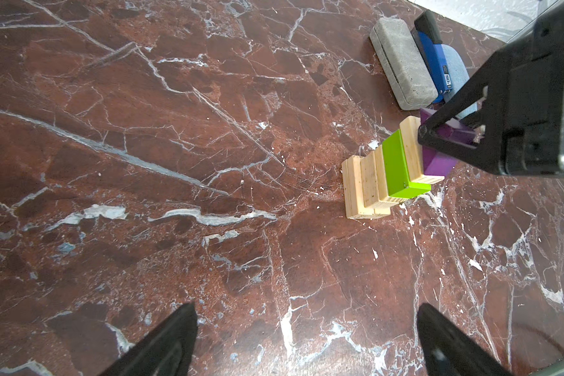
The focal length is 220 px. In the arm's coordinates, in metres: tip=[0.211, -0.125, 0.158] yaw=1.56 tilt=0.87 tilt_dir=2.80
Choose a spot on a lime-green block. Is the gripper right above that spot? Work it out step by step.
Lime-green block: at (402, 189)
Spot straight below the gripper: (255, 294)
Offset right in the picture ~ 0.121 m
Offset up in the picture ~ 0.090 m
Picture right, in the arm's axes = (cos(yaw), sin(yaw)) = (cos(1.56), sin(1.56)) = (0.011, 1.000)
Picture up, in the arm's axes = (-sin(yaw), cos(yaw)) = (-1.000, 0.011)
Move = offset right * picture right + offset up * picture up = 0.121 * (0.011, 1.000) + 0.090 * (-1.000, 0.011) = (-0.089, 0.122) m
New position = tip + move = (0.211, -0.125) + (-0.089, 0.122) = (0.122, -0.003) m
Distance to move = sqrt((-0.089)**2 + 0.122**2) = 0.151 m
Lined up (within 0.02 m)? 0.151 >= 0.02, so no
